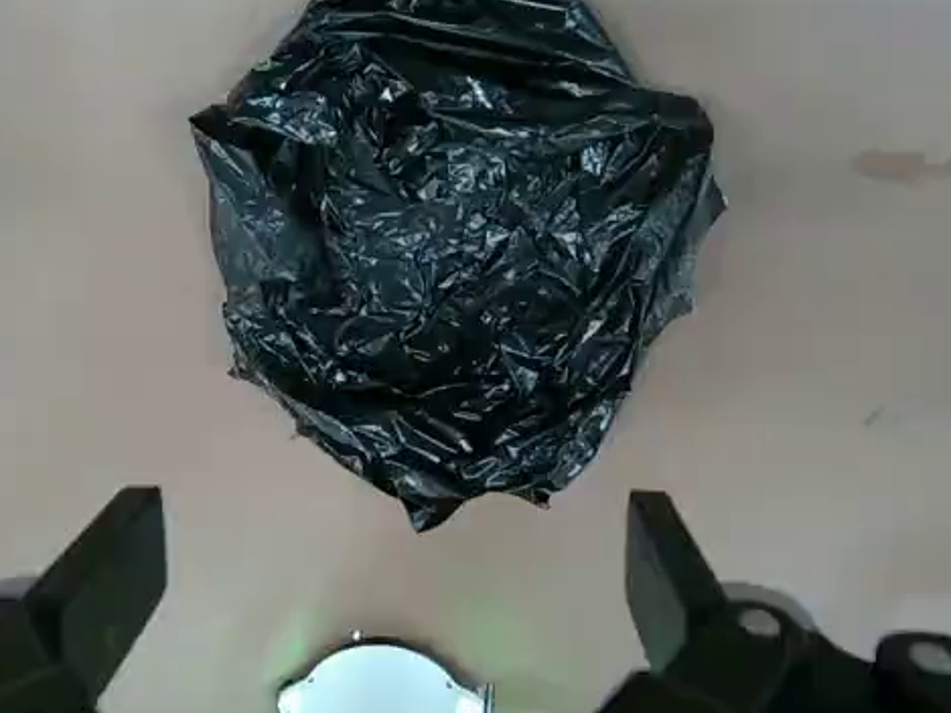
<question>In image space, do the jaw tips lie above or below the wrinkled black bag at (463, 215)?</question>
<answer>The jaw tips appear below the wrinkled black bag at (463, 215) in the shot.</answer>
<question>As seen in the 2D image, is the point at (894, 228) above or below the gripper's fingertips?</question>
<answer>In the 2D image, the point at (894, 228) is above the gripper's fingertips.</answer>
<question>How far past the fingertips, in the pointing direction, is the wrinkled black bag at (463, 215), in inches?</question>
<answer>Still 15.5 inches.</answer>
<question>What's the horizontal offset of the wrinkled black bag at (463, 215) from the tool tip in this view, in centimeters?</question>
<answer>From here, 1.6 centimeters to the right.</answer>
